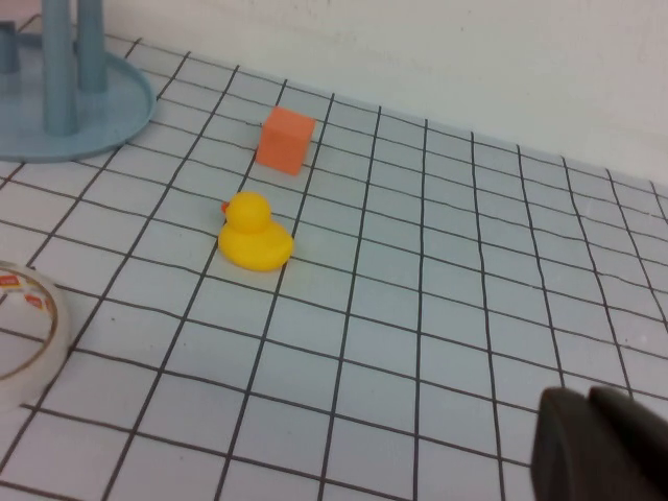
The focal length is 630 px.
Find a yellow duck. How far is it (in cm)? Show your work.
Pixel: (253, 235)
Endpoints: (229, 204), (273, 269)
Apparent span = sqrt((273 - 229)^2 + (269 - 204)^2) = 78 px
Real span: about 5.1 cm
Depth = focal length * real span / apparent span = 630 * 5.1 / 78 = 41.2 cm
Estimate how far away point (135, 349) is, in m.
0.345
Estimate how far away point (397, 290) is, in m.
0.434
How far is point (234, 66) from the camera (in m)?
0.608
